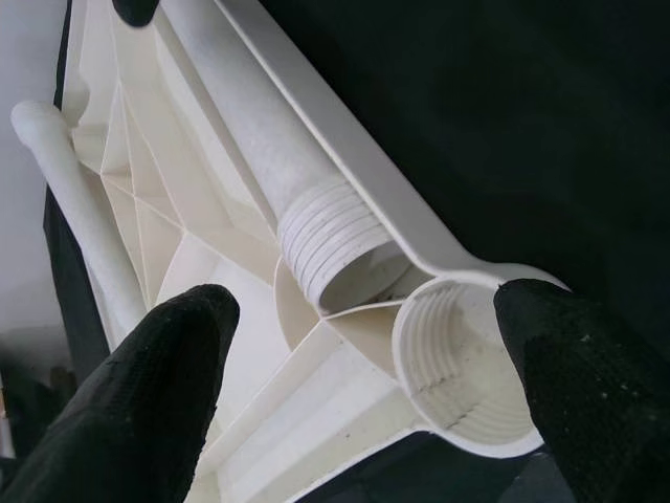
Of point (x=296, y=232) and point (x=483, y=416), the shallower in depth is point (x=483, y=416).
Of point (x=140, y=422) and point (x=649, y=133), the shallower in depth is point (x=140, y=422).
Of point (x=552, y=383) and point (x=485, y=278), the shallower in depth is point (x=552, y=383).
The z-distance from the camera to point (x=429, y=324) is 137 mm.
As the crow flies, point (x=552, y=383) to point (x=296, y=232) is 105 mm.
